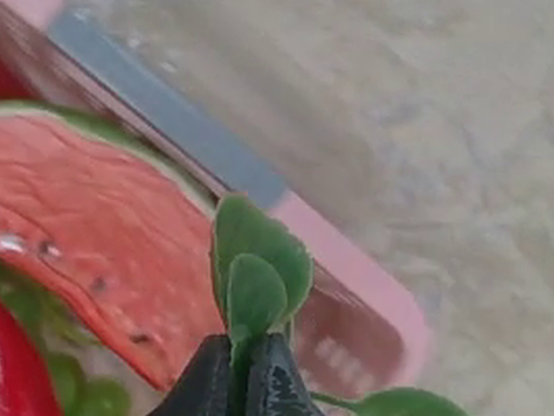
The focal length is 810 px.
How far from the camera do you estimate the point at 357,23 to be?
1.040 feet

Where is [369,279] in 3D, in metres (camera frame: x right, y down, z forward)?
(0.027, 0.021, 0.235)

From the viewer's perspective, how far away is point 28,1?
0.710ft

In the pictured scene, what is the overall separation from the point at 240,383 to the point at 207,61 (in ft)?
0.68

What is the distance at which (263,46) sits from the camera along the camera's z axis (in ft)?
1.02

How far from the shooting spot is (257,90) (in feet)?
1.02

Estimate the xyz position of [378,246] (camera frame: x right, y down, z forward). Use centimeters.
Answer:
(4.0, 1.5, 32.2)

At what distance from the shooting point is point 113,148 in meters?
0.24

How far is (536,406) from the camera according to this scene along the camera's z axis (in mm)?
336

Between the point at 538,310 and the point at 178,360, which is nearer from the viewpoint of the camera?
the point at 178,360

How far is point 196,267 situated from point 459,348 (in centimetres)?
13.0

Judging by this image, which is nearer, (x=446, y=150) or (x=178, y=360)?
(x=178, y=360)

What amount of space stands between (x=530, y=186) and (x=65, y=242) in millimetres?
188

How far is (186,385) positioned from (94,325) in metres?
0.15

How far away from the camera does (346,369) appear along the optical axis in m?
0.27

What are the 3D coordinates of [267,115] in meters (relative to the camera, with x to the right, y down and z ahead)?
(-0.003, -0.036, 0.313)

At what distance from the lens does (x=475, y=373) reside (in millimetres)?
331

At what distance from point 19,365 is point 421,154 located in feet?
0.56

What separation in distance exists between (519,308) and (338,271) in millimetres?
132

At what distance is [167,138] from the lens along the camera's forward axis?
227 mm
